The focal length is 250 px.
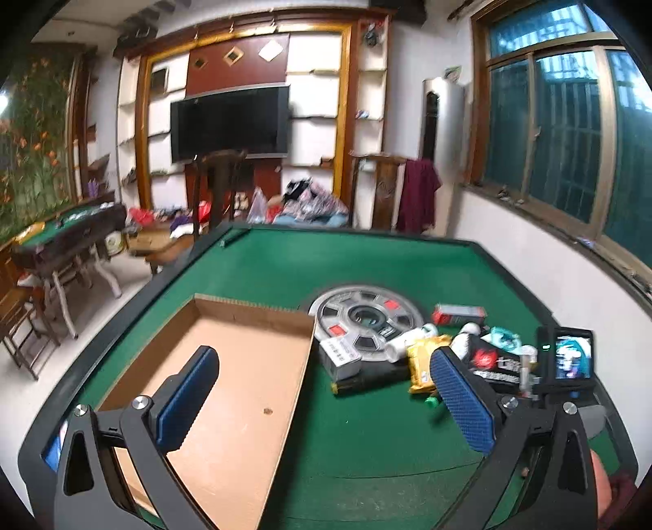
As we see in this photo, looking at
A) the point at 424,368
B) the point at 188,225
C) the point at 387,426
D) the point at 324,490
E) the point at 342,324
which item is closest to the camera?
the point at 324,490

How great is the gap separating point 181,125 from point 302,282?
237.5 centimetres

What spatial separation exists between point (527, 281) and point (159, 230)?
9.547 feet

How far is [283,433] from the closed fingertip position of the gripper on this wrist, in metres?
0.162

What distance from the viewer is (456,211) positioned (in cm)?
192.4

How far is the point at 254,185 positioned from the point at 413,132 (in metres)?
1.538

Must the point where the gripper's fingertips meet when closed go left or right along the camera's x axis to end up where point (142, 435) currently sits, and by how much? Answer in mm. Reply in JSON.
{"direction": "left", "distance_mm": 54}

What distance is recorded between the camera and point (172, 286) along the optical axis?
0.452 m

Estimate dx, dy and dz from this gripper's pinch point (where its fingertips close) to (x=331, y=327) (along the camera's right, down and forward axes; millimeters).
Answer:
(10, 46, 253)

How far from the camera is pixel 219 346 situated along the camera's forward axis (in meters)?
0.322

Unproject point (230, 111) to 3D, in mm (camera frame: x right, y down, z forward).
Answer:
(-848, -1461, 1781)

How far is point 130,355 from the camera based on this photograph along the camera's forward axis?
0.908ft

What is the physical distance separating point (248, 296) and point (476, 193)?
192.8 centimetres

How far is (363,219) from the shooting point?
2.313m

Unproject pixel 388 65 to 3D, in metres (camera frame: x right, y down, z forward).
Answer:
(0.554, -1.811, 1.559)

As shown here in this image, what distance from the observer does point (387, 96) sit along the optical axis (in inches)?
65.85

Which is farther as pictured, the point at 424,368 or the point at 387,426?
the point at 424,368

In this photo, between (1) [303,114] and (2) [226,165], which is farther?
(1) [303,114]

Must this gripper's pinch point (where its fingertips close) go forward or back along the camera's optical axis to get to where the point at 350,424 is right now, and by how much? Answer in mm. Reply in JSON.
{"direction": "forward", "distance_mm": 109}

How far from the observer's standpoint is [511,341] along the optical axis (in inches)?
11.31

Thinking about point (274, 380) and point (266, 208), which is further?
point (266, 208)

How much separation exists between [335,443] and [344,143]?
218.4cm

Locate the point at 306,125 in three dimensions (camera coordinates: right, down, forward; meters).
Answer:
(-0.165, -1.344, 1.975)

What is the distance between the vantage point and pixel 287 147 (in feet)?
6.484

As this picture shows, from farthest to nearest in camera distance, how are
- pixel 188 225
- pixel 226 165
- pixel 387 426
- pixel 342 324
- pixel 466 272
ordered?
pixel 188 225 → pixel 226 165 → pixel 466 272 → pixel 342 324 → pixel 387 426

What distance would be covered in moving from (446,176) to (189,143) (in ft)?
7.595

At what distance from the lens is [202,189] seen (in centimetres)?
223.2
